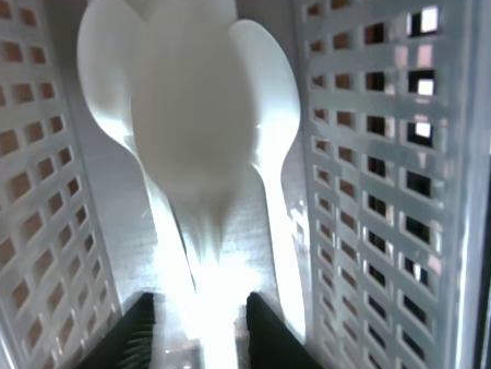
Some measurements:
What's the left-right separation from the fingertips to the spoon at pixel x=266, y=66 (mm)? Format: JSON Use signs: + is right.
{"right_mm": 31}
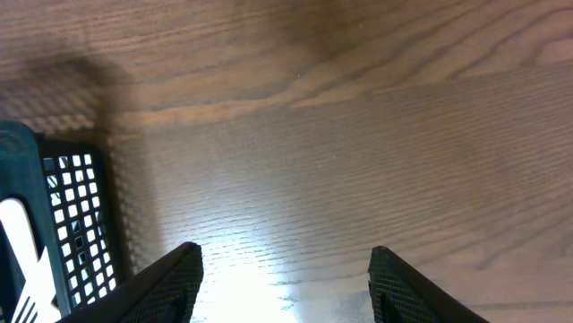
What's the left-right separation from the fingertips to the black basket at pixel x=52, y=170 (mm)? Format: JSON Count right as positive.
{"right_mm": -160}
